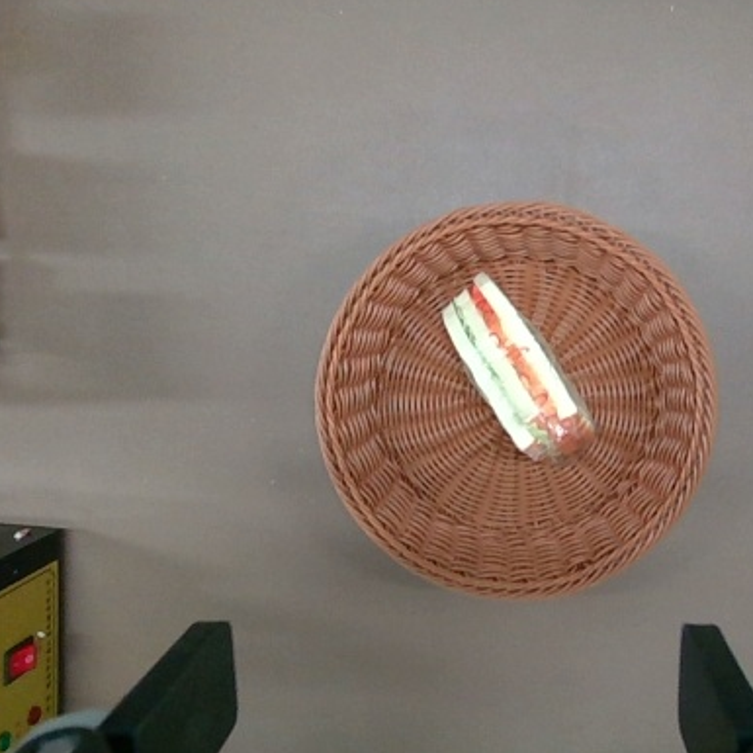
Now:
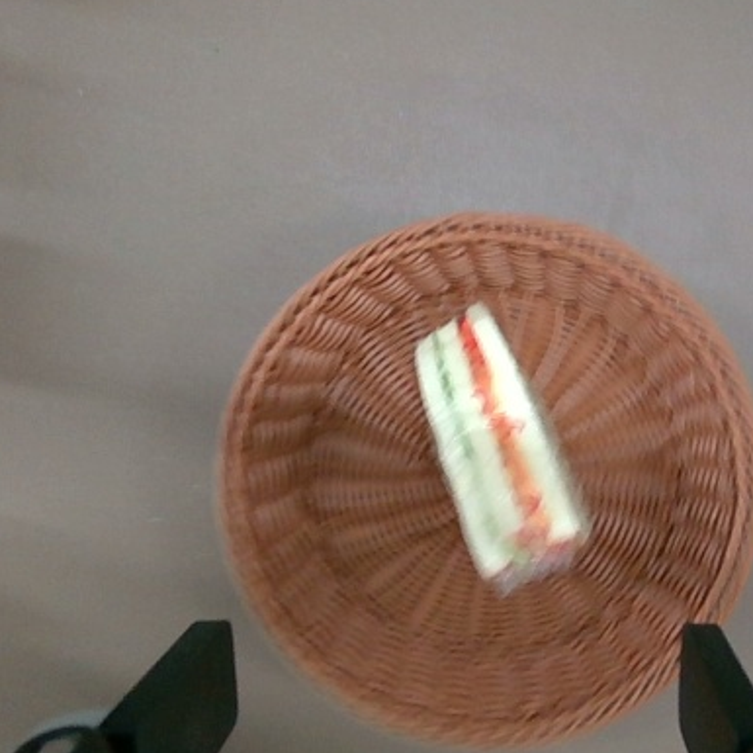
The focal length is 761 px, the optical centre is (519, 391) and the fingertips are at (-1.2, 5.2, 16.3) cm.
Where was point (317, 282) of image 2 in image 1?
[364, 278]
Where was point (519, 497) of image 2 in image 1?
[534, 394]
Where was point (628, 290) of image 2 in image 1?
[587, 242]
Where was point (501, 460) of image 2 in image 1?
[518, 373]
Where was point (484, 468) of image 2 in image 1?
[506, 381]
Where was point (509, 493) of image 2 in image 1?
[527, 394]
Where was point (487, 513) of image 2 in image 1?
[515, 410]
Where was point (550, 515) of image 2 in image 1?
[558, 402]
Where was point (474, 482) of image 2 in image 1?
[501, 392]
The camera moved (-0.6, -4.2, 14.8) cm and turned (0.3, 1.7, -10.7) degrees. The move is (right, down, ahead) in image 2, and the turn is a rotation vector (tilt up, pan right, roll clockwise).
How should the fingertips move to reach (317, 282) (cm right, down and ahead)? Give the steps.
Same point in image 1: (364, 278)
Lens distortion: small
Corrected for the turn = (364, 278) rotated by (-0.3, -1.7, 10.7) degrees = (364, 252)
Parallax in x = 364 - 317 = 47 px
Pixels from centre = 364 - 519 = -155 px
Depth = (focal length * move right - pixels from centre * move ahead) / parallax = (761 * (-0.6) - (-155) * 14.8) / 47 = (-456.6 - (-2294)) / 47 = 1837.4 / 47 = 39.1 cm
Right of the camera = (x - centre x) * depth / focal length = (317 - 519) * 39.1 / 761 = -10.4 cm
Down from the camera = (y - centre y) * depth / focal length = (282 - 391) * 39.1 / 761 = -5.6 cm
Offset = (right, down, depth) - fingertips = (-10.4, -5.6, 39.1) - (-1.2, 5.2, 16.3) = (-9.2, -10.8, 22.8) cm
Between the fingers? no
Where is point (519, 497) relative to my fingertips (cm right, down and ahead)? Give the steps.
Same point in image 1: (534, 394)
Lens distortion: small
Corrected for the turn = (534, 394) rotated by (-0.3, -1.7, 10.7) degrees = (510, 399)
Parallax in y = 399 - 497 = -98 px
Pixels from centre = 399 - 391 = 8 px
Depth = (focal length * move down - pixels from centre * move ahead) / parallax = (761 * (-4.2) - 8 * 14.8) / (-98) = (-3196.2 - 118.4) / (-98) = -3314.6 / (-98) = 33.8 cm
Right of the camera = (x - centre x) * depth / focal length = (519 - 519) * 33.8 / 761 = 0.0 cm
Down from the camera = (y - centre y) * depth / focal length = (497 - 391) * 33.8 / 761 = 4.7 cm
Offset = (right, down, depth) - fingertips = (0.0, 4.7, 33.8) - (-1.2, 5.2, 16.3) = (1.2, -0.5, 17.5) cm
Between the fingers? no
